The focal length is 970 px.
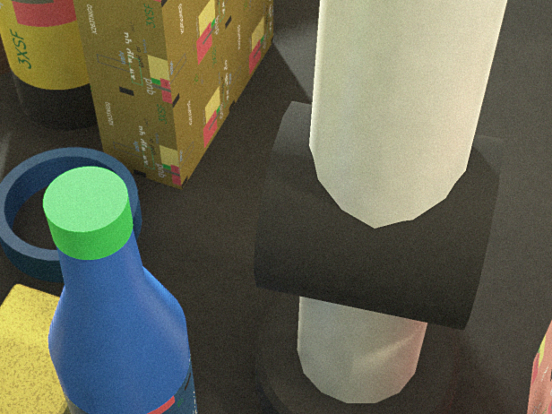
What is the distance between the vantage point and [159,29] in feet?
1.766

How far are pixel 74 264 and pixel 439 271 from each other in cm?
14.6

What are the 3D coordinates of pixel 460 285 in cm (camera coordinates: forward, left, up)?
(39.6, -7.6, -3.2)

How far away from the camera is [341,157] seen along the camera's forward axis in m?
0.378

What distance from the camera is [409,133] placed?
358 millimetres

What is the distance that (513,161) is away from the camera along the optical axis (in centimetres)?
66.6

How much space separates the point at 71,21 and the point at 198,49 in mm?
84

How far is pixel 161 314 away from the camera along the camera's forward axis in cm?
39.9

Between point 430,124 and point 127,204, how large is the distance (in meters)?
0.114

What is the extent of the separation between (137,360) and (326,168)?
0.110 m

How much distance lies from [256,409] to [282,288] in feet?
0.473

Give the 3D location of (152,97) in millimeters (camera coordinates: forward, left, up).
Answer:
(586, 74, 66)

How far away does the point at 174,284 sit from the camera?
601 millimetres

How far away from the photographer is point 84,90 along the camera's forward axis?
2.153ft

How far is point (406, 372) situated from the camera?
0.504 metres

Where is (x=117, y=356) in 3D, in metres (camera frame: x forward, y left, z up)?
(0.390, 0.064, -0.060)

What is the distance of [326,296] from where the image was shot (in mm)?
424
